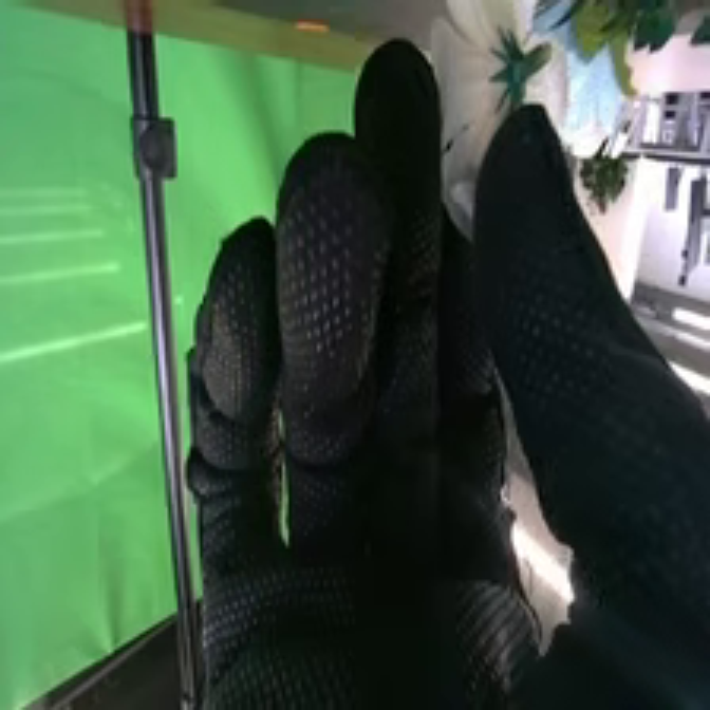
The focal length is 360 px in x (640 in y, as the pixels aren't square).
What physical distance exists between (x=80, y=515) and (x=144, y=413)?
219 mm

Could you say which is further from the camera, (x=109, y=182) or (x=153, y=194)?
(x=109, y=182)

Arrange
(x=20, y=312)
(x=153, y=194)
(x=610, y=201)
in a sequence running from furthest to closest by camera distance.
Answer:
(x=610, y=201) > (x=20, y=312) > (x=153, y=194)

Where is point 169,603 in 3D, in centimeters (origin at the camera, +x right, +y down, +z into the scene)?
(-64.6, 48.4, 121.5)

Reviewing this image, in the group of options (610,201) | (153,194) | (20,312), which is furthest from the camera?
(610,201)

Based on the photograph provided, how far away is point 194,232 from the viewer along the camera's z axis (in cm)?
110.3

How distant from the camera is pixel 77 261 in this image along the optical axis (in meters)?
0.922

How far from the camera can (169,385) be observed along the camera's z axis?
365 mm

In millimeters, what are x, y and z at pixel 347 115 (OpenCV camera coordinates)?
(-40, -478, 1281)

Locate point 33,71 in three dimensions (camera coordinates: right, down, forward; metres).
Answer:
(-0.750, -0.365, 0.821)

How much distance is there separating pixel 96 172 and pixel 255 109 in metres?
0.449

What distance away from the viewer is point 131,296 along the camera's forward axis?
3.337 ft

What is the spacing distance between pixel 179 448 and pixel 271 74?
37.57 inches

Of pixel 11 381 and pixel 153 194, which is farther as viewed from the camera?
pixel 11 381

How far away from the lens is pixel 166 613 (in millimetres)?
1214

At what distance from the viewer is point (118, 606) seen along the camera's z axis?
3.624ft

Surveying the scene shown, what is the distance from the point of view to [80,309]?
3.080 ft

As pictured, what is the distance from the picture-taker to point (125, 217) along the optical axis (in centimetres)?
98.0

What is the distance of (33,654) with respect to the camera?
38.45 inches

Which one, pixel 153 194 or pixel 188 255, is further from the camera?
pixel 188 255

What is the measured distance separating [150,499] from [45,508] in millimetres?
253

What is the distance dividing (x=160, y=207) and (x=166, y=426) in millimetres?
126

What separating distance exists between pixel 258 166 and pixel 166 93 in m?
0.285
